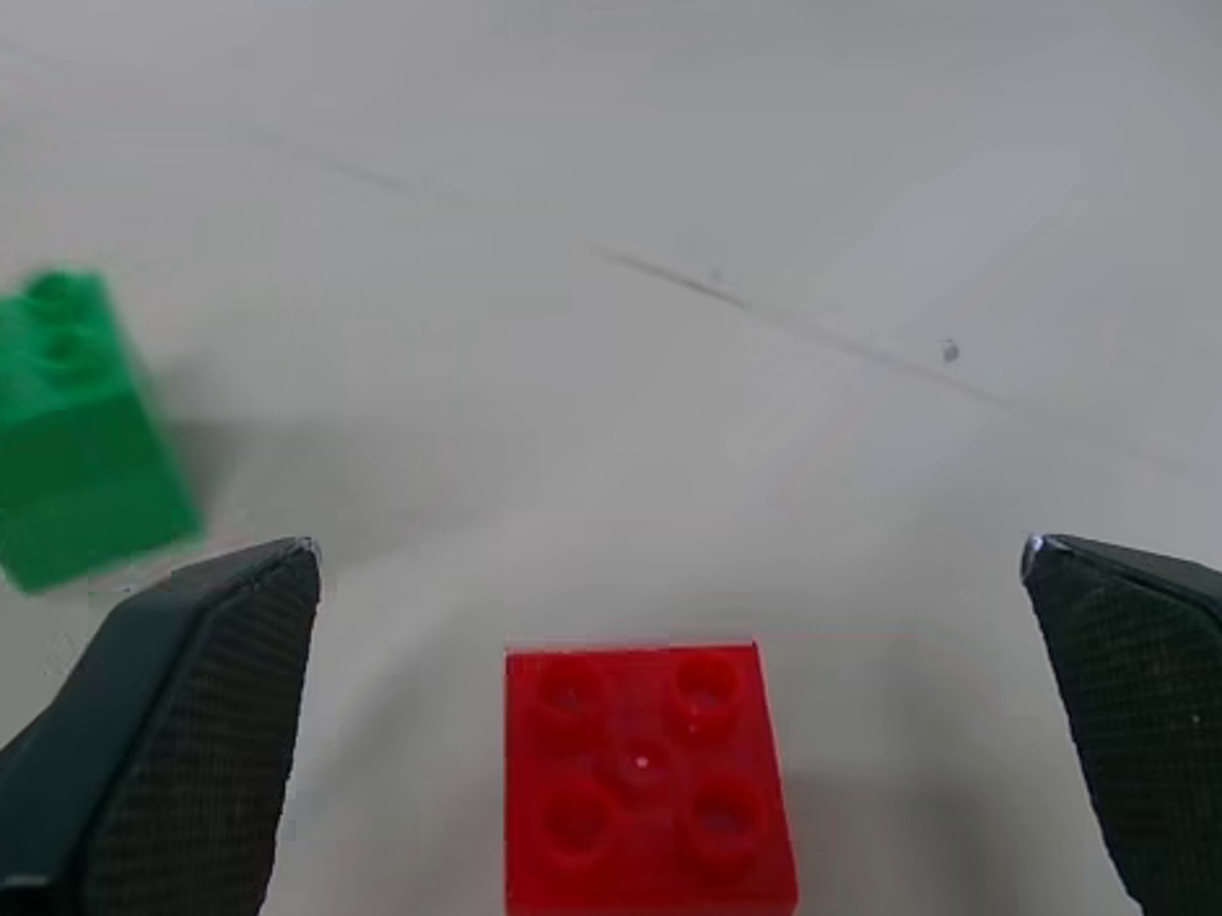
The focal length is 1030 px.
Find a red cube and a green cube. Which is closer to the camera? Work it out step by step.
Red cube: at (644, 810), depth ≈ 11.1 cm
Green cube: at (45, 429), depth ≈ 15.3 cm
Depths: 11.1 < 15.3
Answer: red cube
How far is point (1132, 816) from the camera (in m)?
0.083
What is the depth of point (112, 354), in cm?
15.9
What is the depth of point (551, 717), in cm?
11.5
